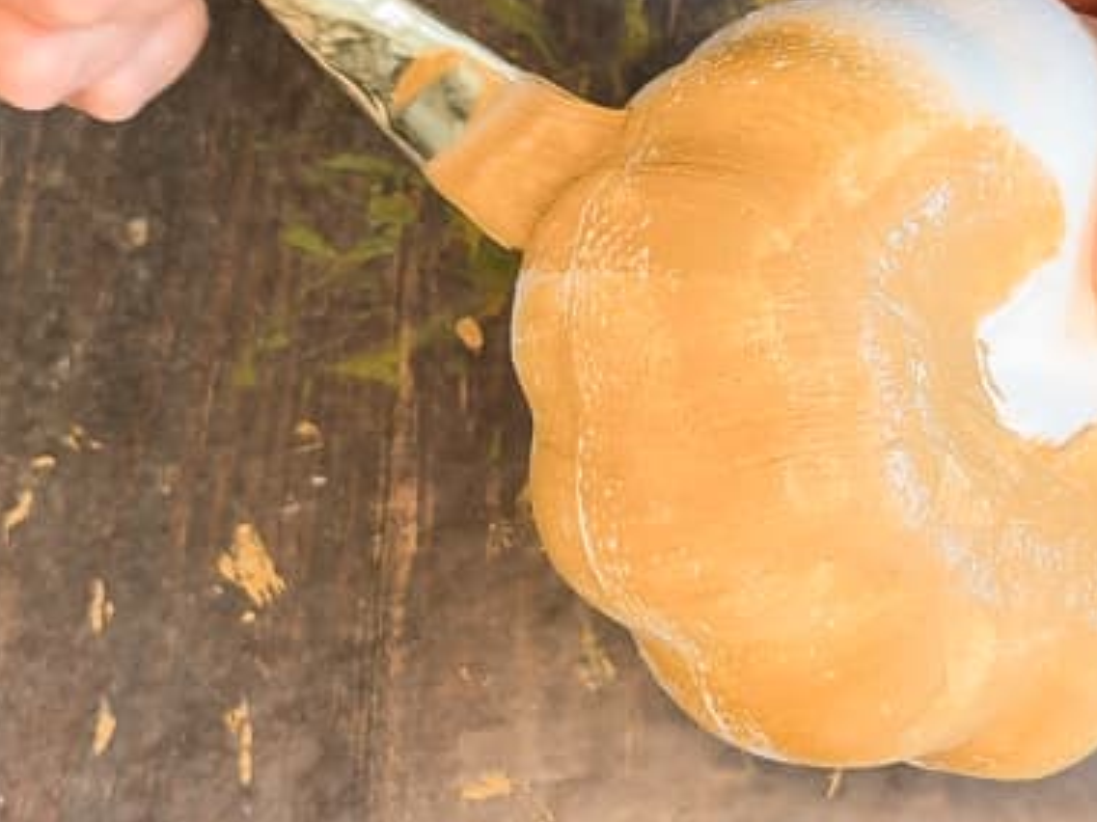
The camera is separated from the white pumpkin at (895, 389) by 19.6 inches.
